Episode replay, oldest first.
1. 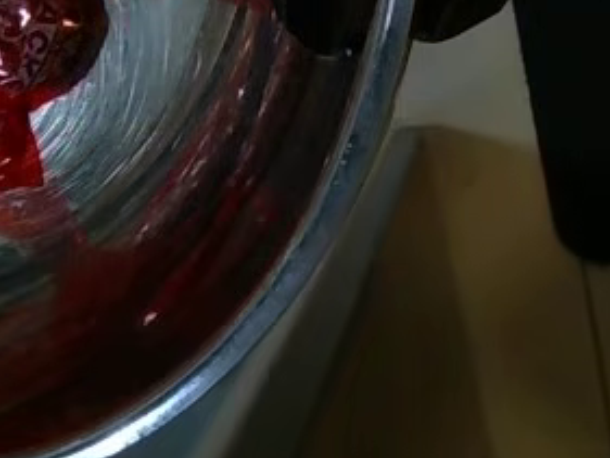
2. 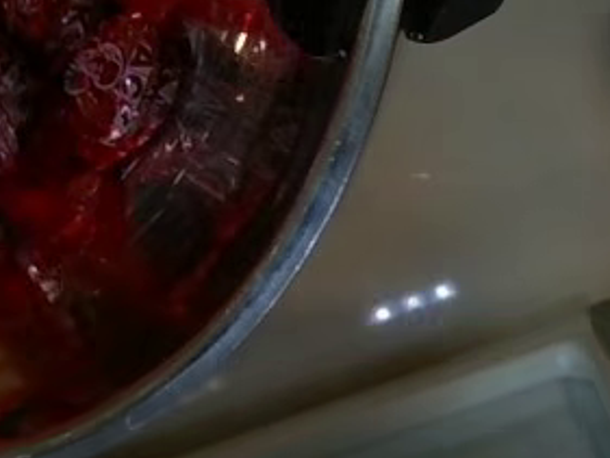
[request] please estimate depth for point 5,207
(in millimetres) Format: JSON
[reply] {"estimate_mm": 144}
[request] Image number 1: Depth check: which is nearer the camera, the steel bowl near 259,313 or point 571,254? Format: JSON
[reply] {"estimate": "steel bowl near 259,313"}
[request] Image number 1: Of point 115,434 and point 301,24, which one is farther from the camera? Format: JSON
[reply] {"estimate": "point 115,434"}
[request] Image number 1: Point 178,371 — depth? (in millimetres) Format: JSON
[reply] {"estimate_mm": 107}
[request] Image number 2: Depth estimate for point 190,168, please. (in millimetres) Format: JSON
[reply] {"estimate_mm": 137}
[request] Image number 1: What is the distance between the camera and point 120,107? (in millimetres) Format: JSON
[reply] {"estimate_mm": 138}
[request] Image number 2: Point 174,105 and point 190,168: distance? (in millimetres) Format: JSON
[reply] {"estimate_mm": 10}
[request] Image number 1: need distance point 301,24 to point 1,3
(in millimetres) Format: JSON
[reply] {"estimate_mm": 81}
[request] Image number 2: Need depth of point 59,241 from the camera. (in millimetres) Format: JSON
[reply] {"estimate_mm": 146}
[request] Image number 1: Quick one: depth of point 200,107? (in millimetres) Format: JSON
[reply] {"estimate_mm": 130}
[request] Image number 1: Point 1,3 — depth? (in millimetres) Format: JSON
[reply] {"estimate_mm": 145}
